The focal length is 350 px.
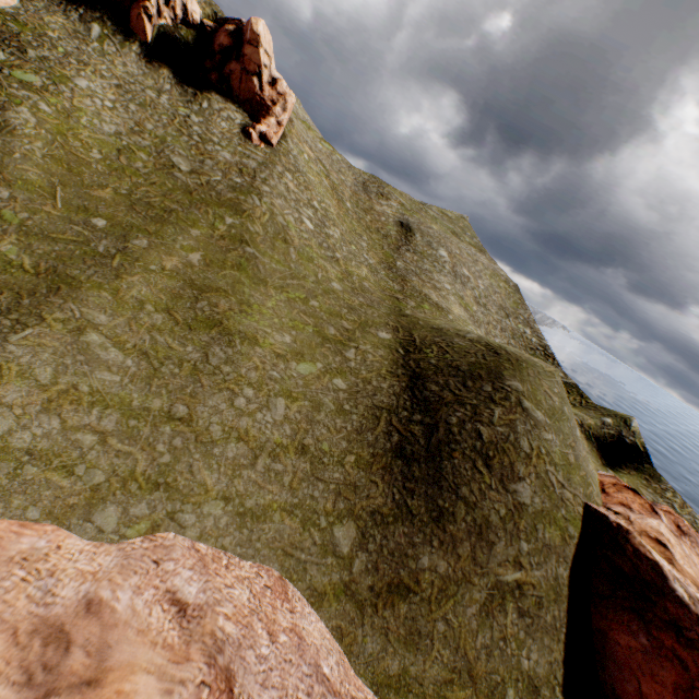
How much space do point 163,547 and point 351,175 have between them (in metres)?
58.6

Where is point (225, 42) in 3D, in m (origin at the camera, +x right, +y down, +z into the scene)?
(-12.97, -32.16, 36.56)

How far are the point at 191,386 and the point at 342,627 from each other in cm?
1323

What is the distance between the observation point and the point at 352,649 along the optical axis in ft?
48.3

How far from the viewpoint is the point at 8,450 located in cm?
1297

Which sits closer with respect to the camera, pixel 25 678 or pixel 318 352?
pixel 25 678

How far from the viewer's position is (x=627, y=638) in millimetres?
18516

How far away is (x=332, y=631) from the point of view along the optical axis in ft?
48.8

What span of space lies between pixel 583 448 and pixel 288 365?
898 inches

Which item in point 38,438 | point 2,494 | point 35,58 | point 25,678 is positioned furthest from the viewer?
point 35,58

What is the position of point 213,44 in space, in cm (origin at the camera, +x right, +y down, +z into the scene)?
(-1480, -3322, 3803)

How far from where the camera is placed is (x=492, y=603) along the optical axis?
17.6m

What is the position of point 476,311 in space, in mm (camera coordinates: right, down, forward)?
(17486, -5178, 48031)

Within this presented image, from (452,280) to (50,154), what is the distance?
138 ft

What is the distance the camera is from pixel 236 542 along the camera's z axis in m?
15.3

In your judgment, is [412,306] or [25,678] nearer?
[25,678]

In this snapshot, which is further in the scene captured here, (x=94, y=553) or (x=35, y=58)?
(x=35, y=58)

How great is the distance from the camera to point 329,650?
13945 millimetres

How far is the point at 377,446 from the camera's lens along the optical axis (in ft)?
67.9

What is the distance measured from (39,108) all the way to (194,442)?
2632 centimetres

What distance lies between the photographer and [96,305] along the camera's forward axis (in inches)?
717

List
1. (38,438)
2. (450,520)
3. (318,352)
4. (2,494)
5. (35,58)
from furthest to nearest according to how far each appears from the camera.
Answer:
(35,58) > (318,352) > (450,520) > (38,438) > (2,494)

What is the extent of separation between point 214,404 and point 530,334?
161 feet
